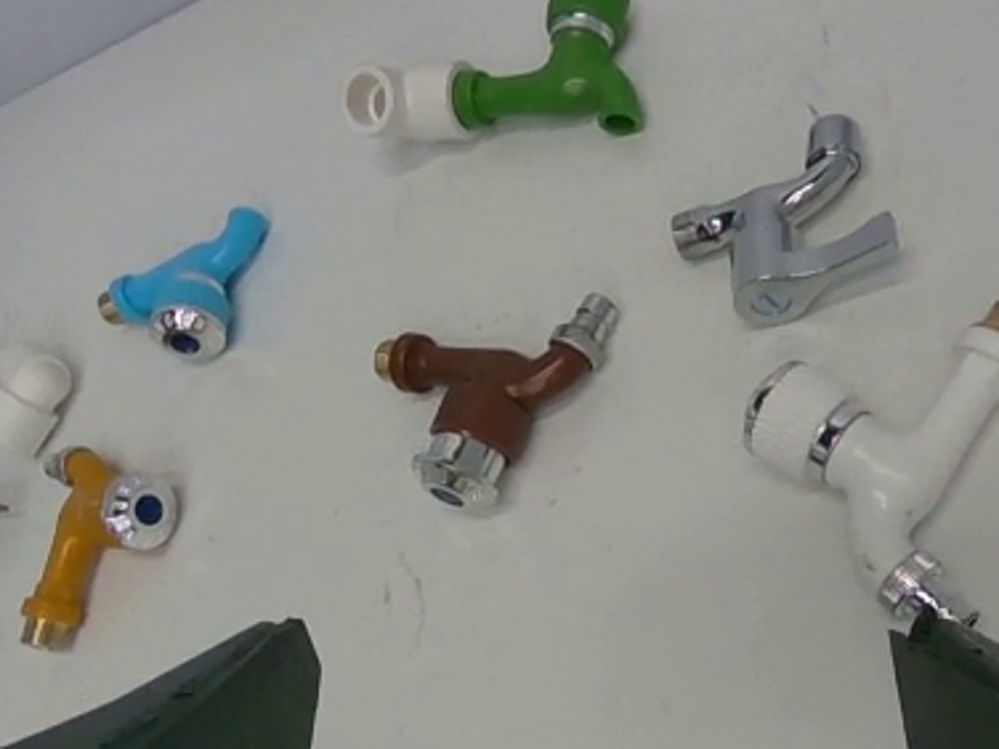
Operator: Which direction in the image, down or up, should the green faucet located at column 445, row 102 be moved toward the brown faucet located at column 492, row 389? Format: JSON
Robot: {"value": "down"}
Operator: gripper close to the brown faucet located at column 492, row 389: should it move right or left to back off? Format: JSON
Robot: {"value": "right"}
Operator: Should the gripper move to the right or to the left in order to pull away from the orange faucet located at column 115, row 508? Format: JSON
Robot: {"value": "right"}
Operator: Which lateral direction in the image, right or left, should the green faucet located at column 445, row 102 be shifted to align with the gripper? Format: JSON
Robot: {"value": "right"}
